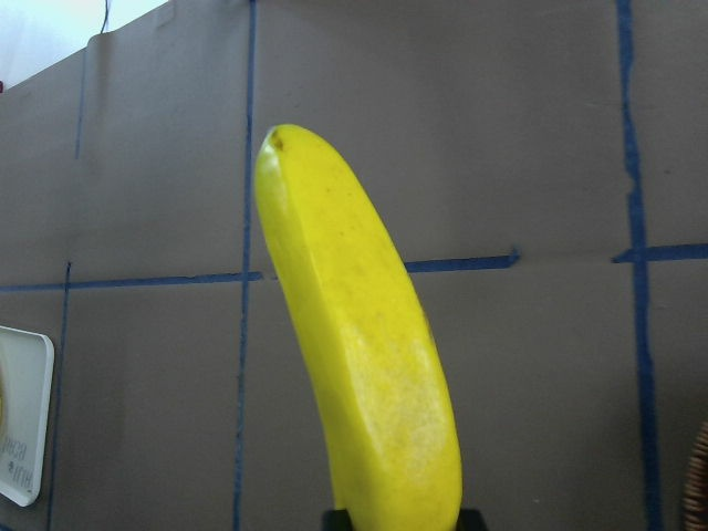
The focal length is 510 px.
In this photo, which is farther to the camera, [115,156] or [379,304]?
[115,156]

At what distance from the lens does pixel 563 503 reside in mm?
373

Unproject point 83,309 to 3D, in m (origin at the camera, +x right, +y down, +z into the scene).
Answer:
(-0.410, 0.068, 0.770)

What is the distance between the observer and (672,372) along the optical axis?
345mm

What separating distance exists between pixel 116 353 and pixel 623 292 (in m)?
0.634

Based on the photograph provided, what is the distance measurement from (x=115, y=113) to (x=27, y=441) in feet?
1.787

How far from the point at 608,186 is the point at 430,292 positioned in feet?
0.537

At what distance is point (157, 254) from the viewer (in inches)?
26.82

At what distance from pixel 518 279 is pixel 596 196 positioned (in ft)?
0.279

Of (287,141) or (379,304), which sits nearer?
(379,304)

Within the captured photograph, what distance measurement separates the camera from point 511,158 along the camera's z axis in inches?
16.68

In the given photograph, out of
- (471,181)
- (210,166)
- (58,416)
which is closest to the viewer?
(471,181)

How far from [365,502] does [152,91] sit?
29.24 inches

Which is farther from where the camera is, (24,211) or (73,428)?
(24,211)

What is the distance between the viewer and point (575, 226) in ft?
1.278

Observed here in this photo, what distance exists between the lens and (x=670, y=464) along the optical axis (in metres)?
0.339

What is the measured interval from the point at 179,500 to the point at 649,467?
504 mm

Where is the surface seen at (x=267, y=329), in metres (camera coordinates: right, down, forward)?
(-0.096, 0.071, 0.556)

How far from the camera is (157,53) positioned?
2.403 ft

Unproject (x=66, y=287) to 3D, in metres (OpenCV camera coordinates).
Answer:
(-0.456, 0.037, 0.807)

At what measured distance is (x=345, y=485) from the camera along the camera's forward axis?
12.3 centimetres

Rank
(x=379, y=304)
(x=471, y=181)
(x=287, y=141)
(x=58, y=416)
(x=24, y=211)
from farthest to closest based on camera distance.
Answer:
1. (x=24, y=211)
2. (x=58, y=416)
3. (x=471, y=181)
4. (x=287, y=141)
5. (x=379, y=304)

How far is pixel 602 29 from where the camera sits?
39.4 cm
